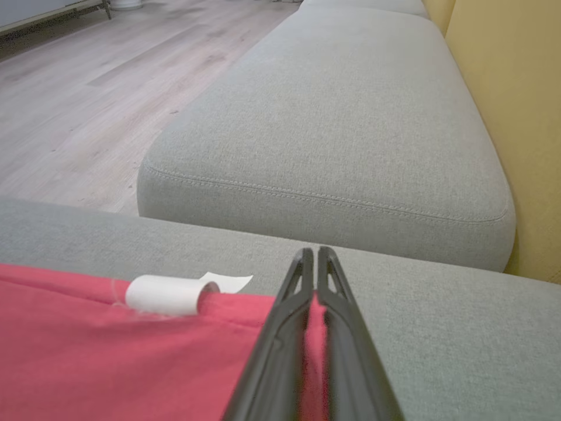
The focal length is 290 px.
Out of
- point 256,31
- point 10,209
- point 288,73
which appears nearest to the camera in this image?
point 10,209

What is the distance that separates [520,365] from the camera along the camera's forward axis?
0.174m

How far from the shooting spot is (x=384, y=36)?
0.769 m

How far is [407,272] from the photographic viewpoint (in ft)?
0.822

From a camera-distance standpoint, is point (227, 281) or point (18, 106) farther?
point (18, 106)

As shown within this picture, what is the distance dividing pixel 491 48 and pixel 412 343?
0.706 m

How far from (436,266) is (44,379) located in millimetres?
300

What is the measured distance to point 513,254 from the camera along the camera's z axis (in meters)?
0.372

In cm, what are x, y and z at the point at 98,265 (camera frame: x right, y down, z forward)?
(-15.0, 4.6, 25.0)

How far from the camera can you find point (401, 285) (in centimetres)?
23.4

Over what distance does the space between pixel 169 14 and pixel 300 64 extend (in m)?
2.552

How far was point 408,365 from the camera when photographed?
6.92 inches

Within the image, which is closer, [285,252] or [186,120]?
[285,252]

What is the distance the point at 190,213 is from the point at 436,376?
0.346m

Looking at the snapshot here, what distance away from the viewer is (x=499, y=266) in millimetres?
351

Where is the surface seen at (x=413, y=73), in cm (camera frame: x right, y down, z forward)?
(27.2, -28.0, 58.1)

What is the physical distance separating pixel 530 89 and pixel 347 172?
0.331 metres

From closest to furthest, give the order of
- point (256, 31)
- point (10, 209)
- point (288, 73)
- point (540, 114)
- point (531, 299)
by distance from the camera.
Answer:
point (531, 299) → point (10, 209) → point (540, 114) → point (288, 73) → point (256, 31)

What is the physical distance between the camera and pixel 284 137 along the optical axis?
419 millimetres

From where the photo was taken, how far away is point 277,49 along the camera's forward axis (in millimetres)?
690

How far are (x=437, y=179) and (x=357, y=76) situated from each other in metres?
0.291

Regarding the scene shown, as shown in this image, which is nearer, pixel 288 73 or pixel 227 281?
pixel 227 281

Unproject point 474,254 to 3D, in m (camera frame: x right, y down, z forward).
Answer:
(0.249, 0.055, 0.340)
